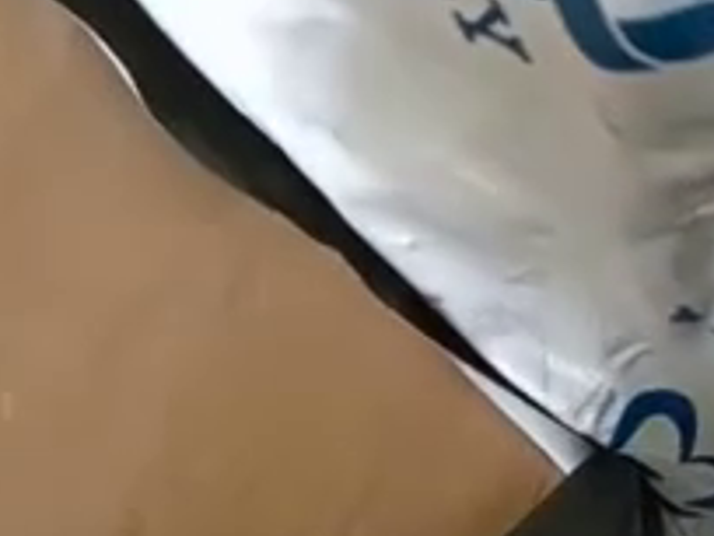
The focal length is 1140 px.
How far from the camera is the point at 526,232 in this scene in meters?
0.08

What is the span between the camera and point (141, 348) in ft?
0.32

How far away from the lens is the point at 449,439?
101 millimetres

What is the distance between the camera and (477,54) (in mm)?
77

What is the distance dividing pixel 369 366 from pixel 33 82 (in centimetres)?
3.6

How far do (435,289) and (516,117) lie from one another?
0.060ft

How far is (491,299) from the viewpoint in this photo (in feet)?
0.29

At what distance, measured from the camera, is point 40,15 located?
0.334ft

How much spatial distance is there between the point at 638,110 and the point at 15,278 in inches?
2.07

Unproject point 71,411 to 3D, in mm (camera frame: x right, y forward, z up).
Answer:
(-22, 96, -11)

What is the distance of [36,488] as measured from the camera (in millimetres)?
95

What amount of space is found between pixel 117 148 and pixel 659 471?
0.05 meters

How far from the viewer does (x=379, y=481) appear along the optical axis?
99 mm

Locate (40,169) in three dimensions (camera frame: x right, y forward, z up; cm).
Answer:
(-2.5, 10.0, 0.8)

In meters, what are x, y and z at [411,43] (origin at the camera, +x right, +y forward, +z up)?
(0.004, 0.079, 0.015)

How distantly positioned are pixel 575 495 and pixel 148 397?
36 millimetres

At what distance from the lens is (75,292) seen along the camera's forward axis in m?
0.10
